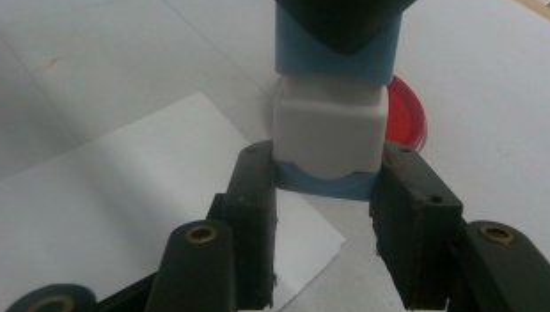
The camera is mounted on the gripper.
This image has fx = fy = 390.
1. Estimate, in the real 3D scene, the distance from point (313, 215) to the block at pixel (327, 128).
8 cm
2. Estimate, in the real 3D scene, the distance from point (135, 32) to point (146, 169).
10 cm
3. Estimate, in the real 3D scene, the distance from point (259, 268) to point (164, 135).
12 cm
